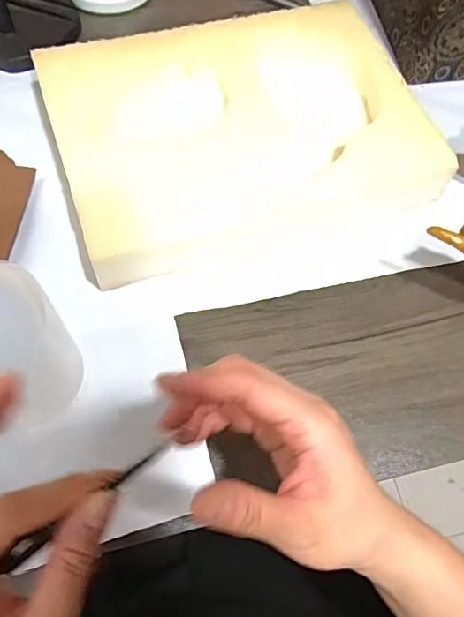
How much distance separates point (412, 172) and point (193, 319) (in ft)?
0.832

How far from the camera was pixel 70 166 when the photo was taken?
468 mm

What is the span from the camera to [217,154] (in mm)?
513

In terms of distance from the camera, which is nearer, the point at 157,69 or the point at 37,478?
the point at 37,478

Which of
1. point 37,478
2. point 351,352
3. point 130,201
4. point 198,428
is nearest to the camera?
point 198,428

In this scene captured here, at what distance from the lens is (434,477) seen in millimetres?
1082

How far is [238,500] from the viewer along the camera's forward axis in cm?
22.3

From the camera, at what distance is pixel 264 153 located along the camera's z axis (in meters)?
0.515

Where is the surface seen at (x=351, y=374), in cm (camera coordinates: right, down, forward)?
(9.8, 5.5, 42.0)

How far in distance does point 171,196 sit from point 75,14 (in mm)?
262

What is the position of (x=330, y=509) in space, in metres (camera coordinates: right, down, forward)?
(0.047, 0.096, 0.243)

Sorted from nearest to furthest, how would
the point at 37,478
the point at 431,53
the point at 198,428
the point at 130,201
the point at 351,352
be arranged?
the point at 198,428 → the point at 37,478 → the point at 351,352 → the point at 130,201 → the point at 431,53

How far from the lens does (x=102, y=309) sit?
439 mm

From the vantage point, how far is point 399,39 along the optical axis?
58.4cm

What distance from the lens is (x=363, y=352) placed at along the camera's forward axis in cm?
42.9

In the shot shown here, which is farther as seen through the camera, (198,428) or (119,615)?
(119,615)

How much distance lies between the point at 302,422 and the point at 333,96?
15.13 inches

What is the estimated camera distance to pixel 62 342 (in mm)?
361

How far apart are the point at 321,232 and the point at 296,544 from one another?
0.329m

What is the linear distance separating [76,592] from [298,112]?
0.460 m

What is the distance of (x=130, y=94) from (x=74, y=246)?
0.162m

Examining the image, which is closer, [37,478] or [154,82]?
[37,478]

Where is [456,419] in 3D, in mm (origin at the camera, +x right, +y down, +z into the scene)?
(180, 89, 409)
